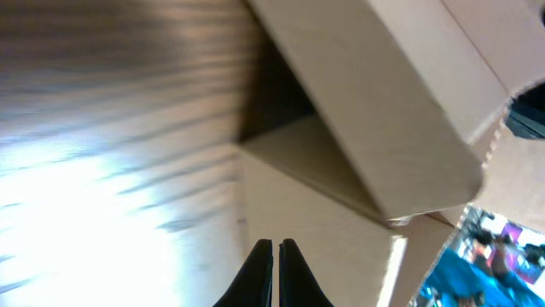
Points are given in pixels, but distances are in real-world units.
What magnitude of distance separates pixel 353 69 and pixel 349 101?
13 millimetres

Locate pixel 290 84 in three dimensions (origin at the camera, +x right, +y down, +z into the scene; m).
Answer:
(0.012, -0.045, 0.181)

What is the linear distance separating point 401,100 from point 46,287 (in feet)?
0.542

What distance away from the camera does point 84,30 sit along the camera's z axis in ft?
0.319

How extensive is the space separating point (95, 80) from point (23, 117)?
2.6 centimetres

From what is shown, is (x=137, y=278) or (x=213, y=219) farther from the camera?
(x=213, y=219)

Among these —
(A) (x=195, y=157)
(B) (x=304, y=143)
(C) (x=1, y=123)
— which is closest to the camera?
(C) (x=1, y=123)

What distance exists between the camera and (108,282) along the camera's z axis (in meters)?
0.138

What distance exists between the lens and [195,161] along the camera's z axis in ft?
0.493

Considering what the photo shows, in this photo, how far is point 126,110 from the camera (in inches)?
4.61

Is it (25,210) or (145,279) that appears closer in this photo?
(25,210)

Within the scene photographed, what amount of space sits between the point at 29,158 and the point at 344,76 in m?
0.124

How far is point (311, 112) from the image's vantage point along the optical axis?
207 millimetres

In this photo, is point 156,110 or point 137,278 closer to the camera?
point 156,110

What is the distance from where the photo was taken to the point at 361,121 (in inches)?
4.72

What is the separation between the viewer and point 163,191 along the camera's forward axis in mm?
142

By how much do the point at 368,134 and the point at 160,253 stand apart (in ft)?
0.413

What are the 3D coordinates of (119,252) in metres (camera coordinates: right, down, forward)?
(-0.075, 0.048, 0.136)

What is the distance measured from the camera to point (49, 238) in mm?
112

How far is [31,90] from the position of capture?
9.3cm

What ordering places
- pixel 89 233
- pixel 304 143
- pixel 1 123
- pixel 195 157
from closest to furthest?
pixel 1 123, pixel 89 233, pixel 195 157, pixel 304 143

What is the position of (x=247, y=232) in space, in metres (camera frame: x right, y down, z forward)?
(-0.018, 0.057, 0.203)
